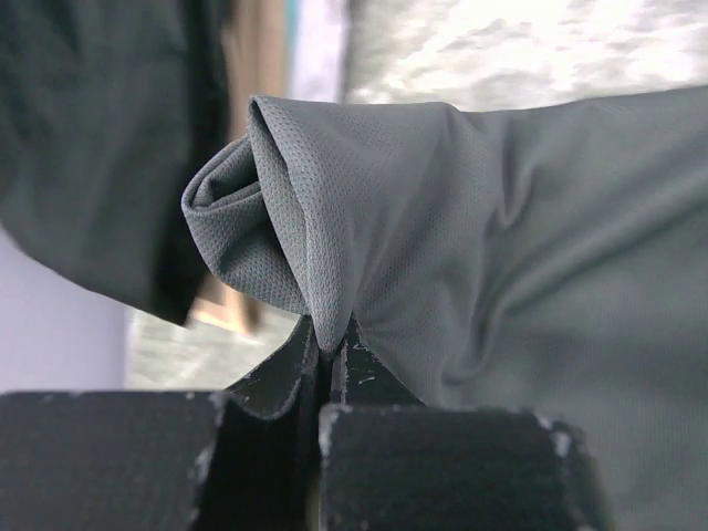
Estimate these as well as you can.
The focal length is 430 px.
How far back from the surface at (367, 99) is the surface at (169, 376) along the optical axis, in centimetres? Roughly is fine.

11 cm

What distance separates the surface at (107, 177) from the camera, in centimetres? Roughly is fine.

22 cm

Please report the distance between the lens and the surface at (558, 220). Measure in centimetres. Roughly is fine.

18 cm

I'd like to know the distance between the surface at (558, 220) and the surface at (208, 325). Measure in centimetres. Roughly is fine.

26 cm

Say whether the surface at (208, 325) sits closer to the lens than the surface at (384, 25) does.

Nope

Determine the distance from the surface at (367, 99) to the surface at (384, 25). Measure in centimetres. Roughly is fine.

4 cm

